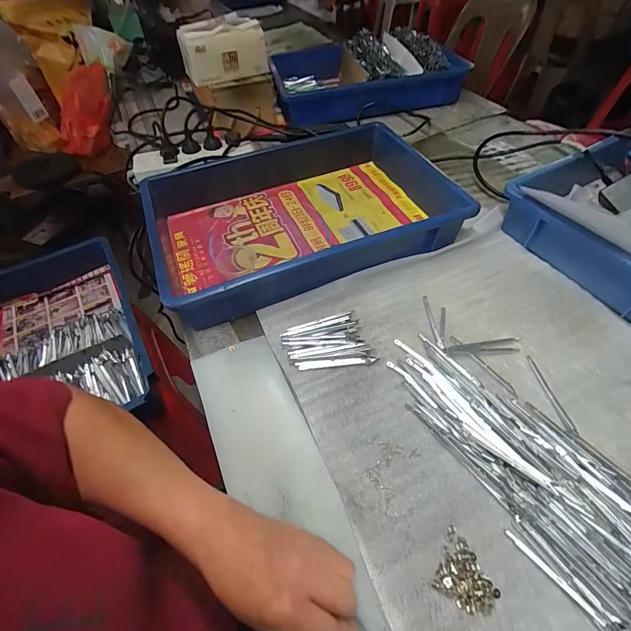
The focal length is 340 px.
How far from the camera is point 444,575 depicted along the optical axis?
0.282 m

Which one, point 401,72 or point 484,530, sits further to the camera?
point 401,72

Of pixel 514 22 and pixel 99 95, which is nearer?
pixel 99 95

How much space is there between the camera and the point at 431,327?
0.435 m

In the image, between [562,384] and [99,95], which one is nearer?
[562,384]

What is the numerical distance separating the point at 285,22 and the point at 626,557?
4.458 feet

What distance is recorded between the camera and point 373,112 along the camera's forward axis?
0.740m

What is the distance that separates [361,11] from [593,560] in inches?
106.91

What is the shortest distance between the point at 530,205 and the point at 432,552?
431 mm

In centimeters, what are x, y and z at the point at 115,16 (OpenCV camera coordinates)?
(-58.1, -87.1, 100.2)

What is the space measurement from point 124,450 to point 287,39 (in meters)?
1.107

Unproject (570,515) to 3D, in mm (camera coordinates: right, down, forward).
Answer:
(215, 169, 291)

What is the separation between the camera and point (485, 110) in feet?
2.405

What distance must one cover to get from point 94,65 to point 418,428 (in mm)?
982

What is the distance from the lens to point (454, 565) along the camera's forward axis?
28.5 cm

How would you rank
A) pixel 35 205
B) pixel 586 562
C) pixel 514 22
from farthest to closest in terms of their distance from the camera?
pixel 35 205 > pixel 514 22 > pixel 586 562

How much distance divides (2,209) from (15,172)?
78.4 cm

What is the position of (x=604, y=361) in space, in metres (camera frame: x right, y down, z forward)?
(0.330, 0.053, 0.393)

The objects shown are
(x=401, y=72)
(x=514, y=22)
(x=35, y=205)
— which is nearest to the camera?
(x=401, y=72)

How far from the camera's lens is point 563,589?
272 millimetres

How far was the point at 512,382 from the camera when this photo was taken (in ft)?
1.257

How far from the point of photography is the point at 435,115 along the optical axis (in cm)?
74.0

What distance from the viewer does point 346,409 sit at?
369 mm
